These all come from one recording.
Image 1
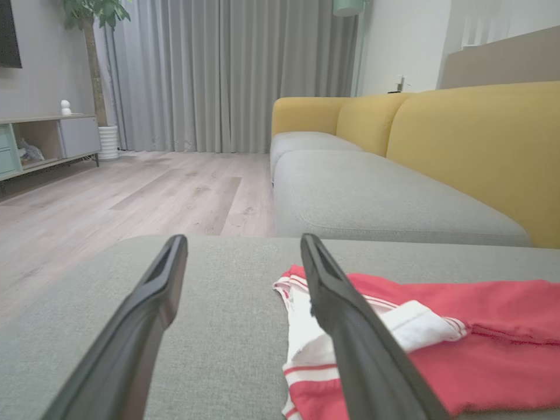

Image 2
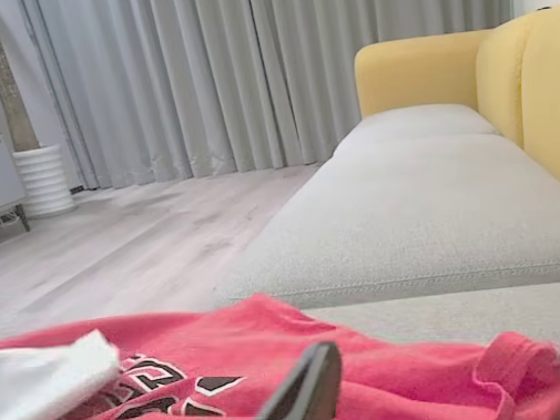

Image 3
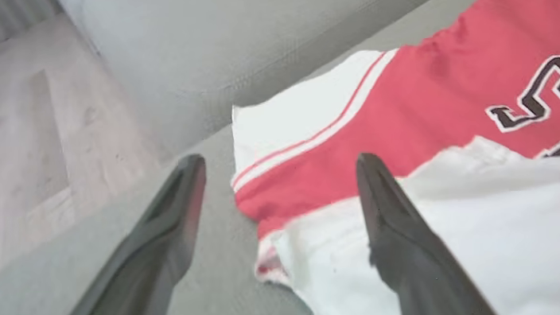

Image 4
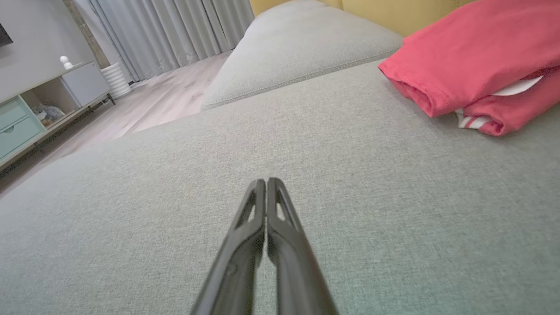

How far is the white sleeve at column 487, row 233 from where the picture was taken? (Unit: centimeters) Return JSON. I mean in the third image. {"value_cm": 16}
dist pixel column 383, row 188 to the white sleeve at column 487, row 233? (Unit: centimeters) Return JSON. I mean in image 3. {"value_cm": 9}
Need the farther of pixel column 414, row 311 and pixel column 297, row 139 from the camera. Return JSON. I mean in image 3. {"value": "pixel column 297, row 139"}
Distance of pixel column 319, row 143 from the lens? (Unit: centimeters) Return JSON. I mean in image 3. {"value_cm": 24}
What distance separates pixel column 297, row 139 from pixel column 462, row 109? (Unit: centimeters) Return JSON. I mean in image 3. {"value_cm": 10}
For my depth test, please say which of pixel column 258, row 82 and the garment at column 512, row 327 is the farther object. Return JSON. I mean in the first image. {"value": "pixel column 258, row 82"}
